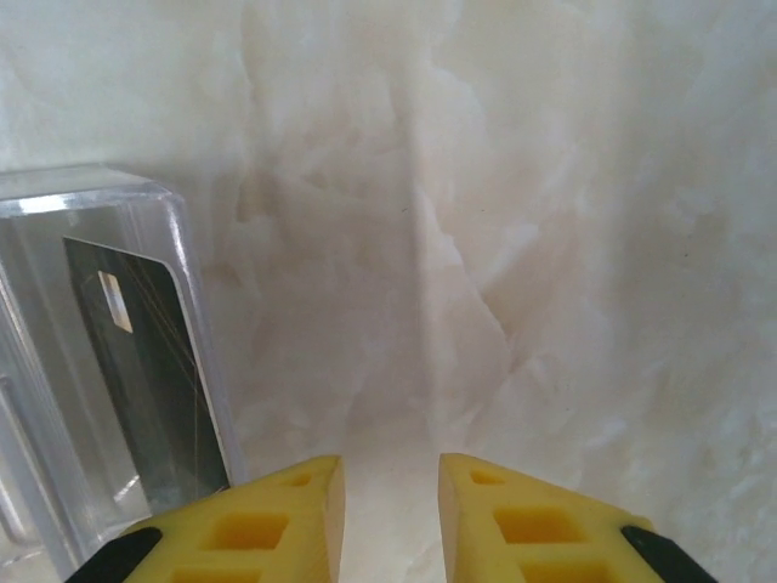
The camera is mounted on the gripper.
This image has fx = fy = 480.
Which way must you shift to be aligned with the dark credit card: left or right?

Left.

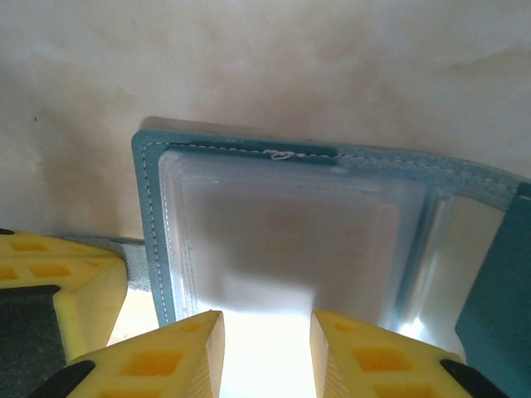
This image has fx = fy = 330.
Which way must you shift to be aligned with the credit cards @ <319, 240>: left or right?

Right.

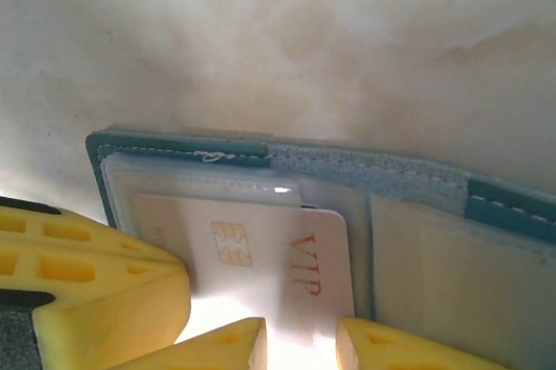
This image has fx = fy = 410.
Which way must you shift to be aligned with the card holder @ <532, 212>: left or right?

Right.

